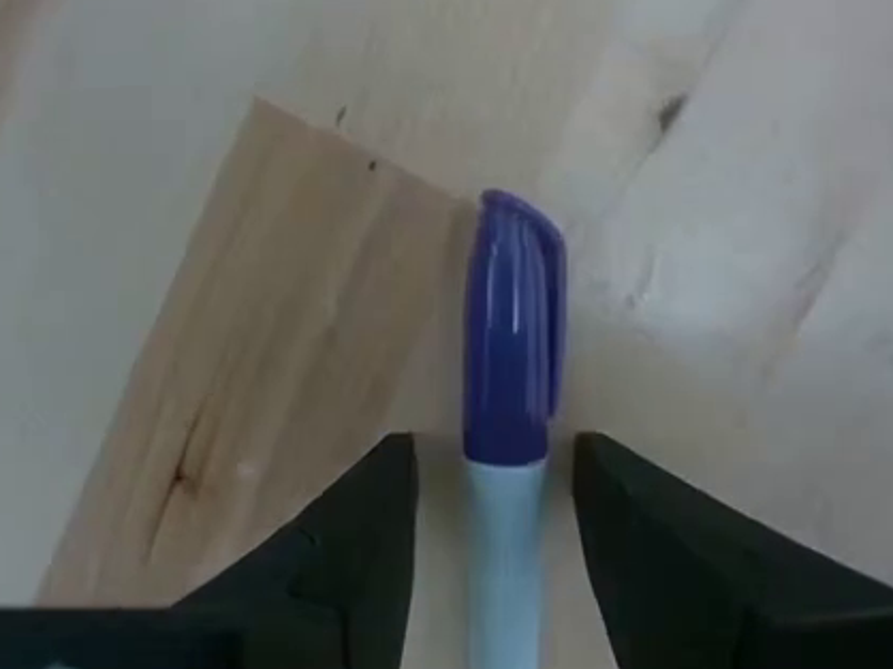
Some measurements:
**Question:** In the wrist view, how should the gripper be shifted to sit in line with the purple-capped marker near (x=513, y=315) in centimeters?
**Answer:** 0.1 centimeters right, 2.6 centimeters up

